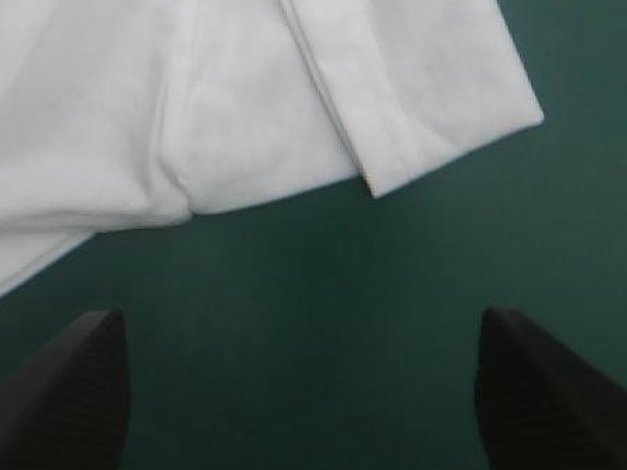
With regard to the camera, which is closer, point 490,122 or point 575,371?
point 575,371

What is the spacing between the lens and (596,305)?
0.258m

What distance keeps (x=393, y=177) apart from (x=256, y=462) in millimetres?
119

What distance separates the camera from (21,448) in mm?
82

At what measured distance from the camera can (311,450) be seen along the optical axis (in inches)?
10.64

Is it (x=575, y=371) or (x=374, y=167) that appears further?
(x=374, y=167)

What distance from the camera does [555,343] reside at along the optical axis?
10.7 cm

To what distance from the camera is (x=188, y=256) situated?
25.9 cm

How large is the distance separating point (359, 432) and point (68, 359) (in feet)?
0.608

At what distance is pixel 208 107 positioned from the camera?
0.822ft

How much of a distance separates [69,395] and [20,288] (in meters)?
0.184

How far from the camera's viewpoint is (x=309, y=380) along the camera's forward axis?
0.872 feet

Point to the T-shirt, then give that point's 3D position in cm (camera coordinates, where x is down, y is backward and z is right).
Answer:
(404, 68), at (-5.9, -24.4, 3.2)

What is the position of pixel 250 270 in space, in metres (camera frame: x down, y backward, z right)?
(0.013, -0.260, -0.023)

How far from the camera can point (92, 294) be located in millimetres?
263

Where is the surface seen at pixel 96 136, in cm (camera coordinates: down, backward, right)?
(-3.6, -25.3, -8.0)
